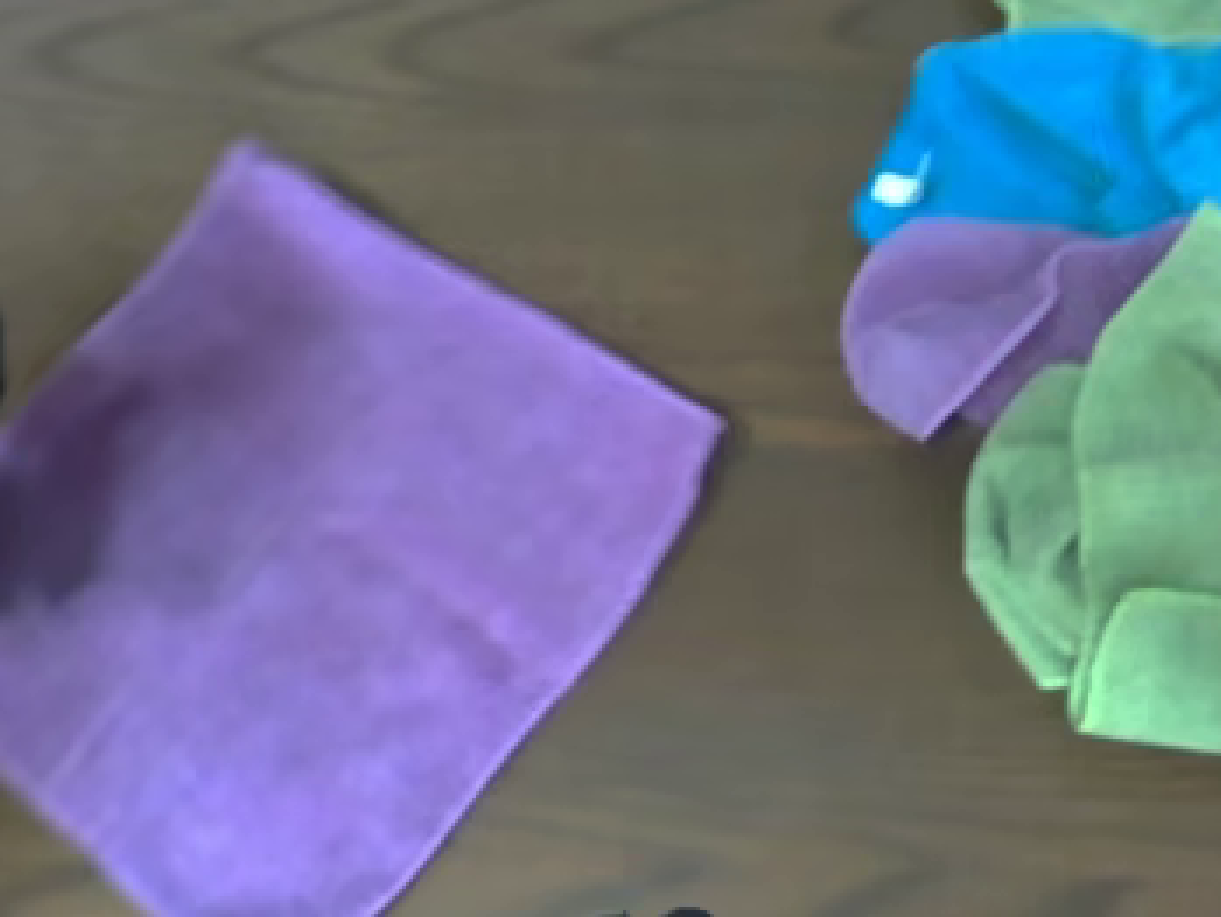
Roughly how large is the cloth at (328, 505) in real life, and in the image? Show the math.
Real size ≈ 30.2 cm
Opposite edges: (62, 827), (502, 296)
Apparent size = √((502 - 62)² + (827 - 296)²) = 690 px
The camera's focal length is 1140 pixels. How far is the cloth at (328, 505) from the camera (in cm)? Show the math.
Depth = focal length × real size / apparent size = 1140 × 30.2 / 690 = 49.9 cm
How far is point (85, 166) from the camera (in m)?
0.599
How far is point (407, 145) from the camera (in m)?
0.588
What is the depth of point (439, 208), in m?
0.570
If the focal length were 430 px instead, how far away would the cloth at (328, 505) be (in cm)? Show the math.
Depth = focal length × real size / apparent size = 430 × 30.2 / 690 = 18.8 cm
